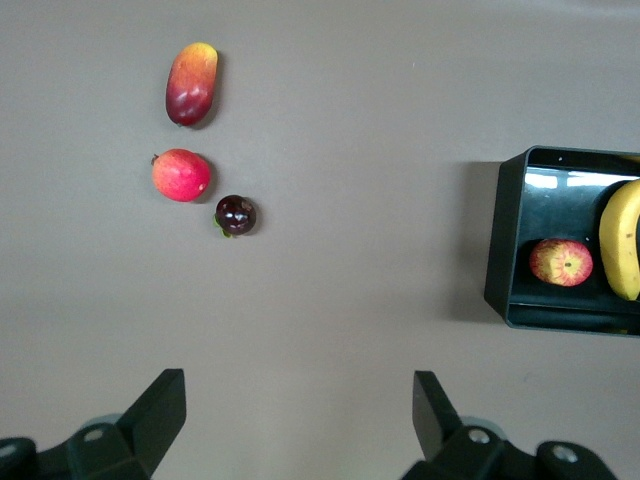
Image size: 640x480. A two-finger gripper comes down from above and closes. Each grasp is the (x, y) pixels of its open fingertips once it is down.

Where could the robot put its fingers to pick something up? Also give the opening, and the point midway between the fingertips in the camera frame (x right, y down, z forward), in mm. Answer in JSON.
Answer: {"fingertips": [[233, 188], [242, 240]], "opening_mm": 80, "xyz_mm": [-131, -45, 595]}

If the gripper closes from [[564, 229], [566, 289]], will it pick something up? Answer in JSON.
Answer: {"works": true}

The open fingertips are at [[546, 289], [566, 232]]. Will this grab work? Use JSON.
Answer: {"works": true}

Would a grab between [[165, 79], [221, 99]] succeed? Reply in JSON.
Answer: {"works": true}

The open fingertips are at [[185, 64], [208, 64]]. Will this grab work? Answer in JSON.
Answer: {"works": false, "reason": "too_narrow"}

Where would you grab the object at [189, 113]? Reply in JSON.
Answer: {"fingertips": [[164, 85], [222, 89]]}

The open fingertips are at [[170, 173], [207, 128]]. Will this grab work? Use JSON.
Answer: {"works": false, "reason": "finger_hits_object"}

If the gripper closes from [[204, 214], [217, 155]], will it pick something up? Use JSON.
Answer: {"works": false, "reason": "slips"}

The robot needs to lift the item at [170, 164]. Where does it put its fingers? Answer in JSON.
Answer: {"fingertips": [[179, 205], [186, 145]]}

